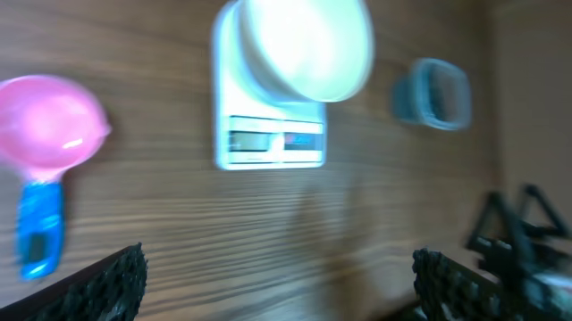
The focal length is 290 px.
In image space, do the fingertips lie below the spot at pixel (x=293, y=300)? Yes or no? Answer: No.
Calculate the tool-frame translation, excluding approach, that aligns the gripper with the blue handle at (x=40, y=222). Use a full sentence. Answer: Aligning the claw with the blue handle at (x=40, y=222) in gripper coordinates takes 19.6 centimetres left and 7.3 centimetres down.
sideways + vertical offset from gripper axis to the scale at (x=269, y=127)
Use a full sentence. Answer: The in-plane displacement from the gripper axis to the scale at (x=269, y=127) amounts to 2.1 centimetres left and 4.7 centimetres down.
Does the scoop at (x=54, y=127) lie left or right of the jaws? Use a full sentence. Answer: In the photo, the scoop at (x=54, y=127) is found to the left of the gripper.
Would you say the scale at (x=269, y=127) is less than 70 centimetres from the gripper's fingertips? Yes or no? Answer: yes
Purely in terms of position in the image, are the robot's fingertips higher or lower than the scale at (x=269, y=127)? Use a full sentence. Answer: In the image, the robot's fingertips appear lower than the scale at (x=269, y=127).
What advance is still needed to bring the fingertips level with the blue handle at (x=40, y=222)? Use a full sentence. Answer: Depth-wise, along the approach, the blue handle at (x=40, y=222) lies in front of the fingers by 11.3 centimetres.
